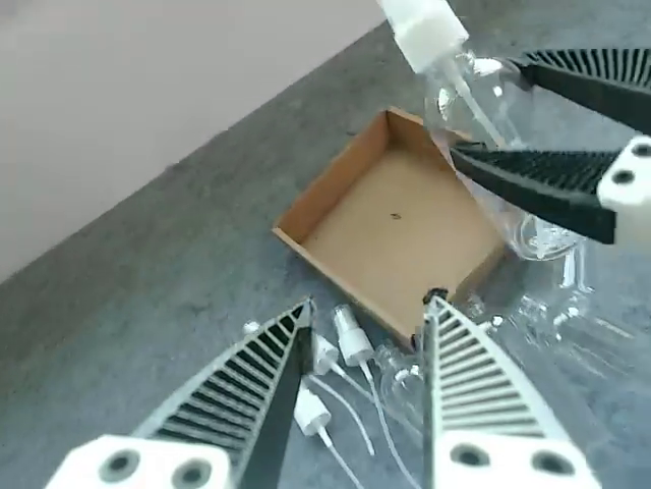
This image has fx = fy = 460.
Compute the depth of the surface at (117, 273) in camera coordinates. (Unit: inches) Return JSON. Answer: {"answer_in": 18.8}
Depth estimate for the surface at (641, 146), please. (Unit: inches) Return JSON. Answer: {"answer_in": 5.3}
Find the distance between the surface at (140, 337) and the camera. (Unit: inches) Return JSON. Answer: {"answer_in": 16.8}
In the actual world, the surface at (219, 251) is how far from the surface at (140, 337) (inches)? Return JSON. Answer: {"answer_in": 4.2}
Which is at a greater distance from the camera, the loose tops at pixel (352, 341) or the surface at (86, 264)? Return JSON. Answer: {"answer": "surface at (86, 264)"}
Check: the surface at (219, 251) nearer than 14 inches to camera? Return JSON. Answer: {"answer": false}
